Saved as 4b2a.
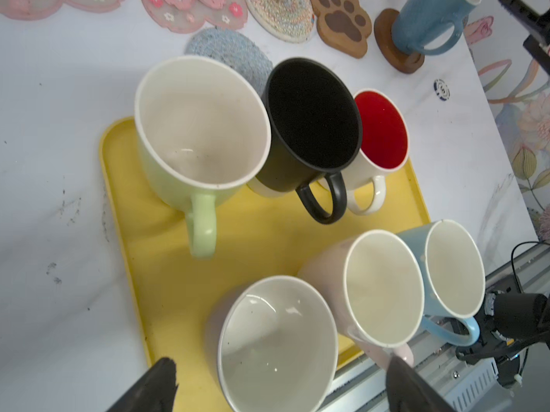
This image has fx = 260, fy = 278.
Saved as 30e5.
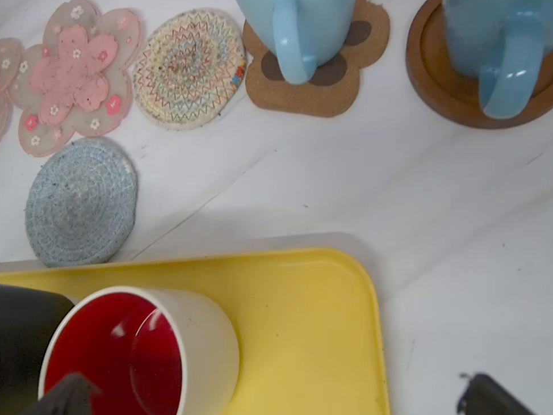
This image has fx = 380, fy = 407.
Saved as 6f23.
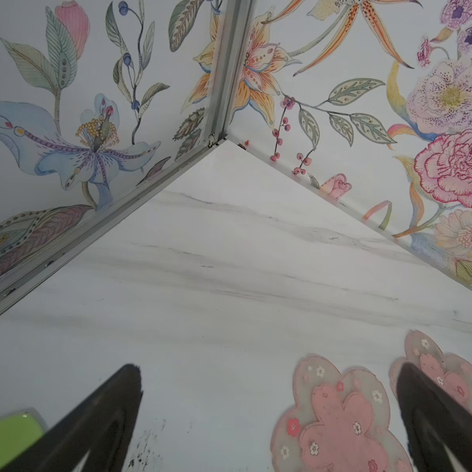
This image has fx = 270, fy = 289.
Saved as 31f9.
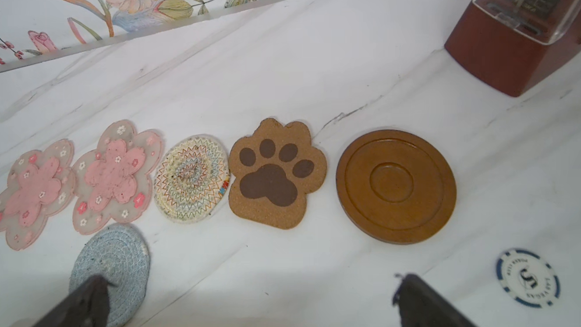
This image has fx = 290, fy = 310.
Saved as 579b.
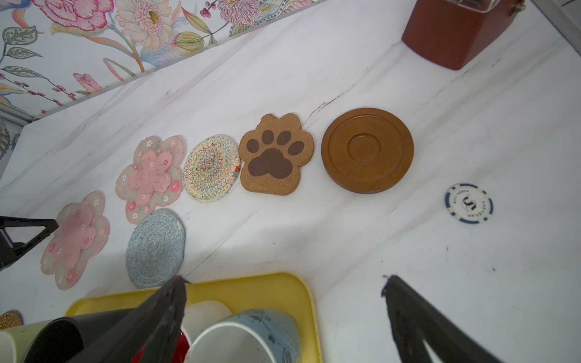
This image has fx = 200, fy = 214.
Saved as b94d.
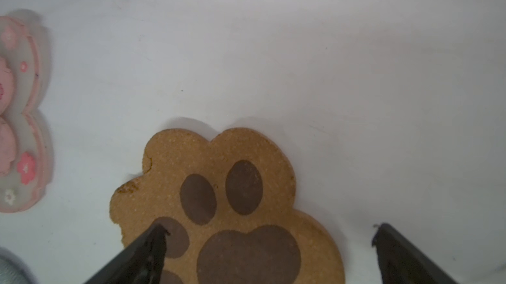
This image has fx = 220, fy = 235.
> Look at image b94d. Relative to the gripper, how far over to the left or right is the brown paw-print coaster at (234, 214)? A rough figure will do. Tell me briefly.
About 16 mm left, I think.
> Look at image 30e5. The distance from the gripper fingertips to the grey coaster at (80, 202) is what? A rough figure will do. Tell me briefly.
The grey coaster at (80, 202) is 275 mm away.
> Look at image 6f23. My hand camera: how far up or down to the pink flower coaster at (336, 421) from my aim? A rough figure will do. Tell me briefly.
Looks like 210 mm down.
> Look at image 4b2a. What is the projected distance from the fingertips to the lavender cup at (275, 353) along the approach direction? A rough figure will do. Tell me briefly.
99 mm along the approach axis.
